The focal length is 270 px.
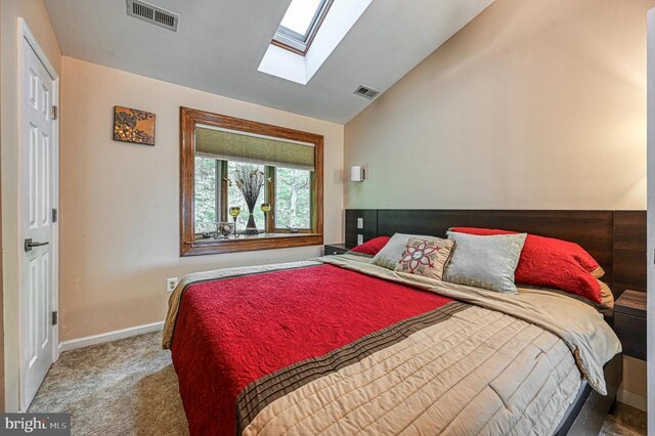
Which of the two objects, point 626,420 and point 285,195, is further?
point 285,195

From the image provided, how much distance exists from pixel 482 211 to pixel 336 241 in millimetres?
1983

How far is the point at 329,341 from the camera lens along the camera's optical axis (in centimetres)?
101

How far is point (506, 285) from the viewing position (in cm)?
157

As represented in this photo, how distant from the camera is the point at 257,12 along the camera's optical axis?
202 cm

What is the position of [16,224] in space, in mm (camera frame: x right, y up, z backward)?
(-1573, -34, -1352)

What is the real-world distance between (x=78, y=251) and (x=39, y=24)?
5.19 feet

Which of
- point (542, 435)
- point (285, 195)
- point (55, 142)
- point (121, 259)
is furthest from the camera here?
point (285, 195)

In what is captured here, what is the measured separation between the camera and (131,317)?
2404mm

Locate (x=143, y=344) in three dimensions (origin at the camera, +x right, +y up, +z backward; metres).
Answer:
(-1.56, -1.07, -2.26)

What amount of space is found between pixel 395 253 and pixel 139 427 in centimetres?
192

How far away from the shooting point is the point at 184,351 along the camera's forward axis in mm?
1321

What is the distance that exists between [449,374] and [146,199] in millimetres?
2681

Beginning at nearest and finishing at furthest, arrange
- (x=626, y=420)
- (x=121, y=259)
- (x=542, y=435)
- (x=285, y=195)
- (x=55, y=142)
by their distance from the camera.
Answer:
(x=542, y=435) < (x=626, y=420) < (x=55, y=142) < (x=121, y=259) < (x=285, y=195)

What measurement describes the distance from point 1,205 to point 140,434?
129cm

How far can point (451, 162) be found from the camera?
2.52 m

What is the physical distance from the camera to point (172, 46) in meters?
2.20

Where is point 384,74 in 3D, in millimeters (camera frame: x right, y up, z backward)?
(611, 1547, -2871)

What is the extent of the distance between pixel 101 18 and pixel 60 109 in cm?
76

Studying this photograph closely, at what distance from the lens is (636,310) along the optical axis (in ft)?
4.37

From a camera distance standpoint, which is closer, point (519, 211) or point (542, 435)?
point (542, 435)

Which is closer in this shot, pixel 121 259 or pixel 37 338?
pixel 37 338

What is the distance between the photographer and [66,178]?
83.4 inches
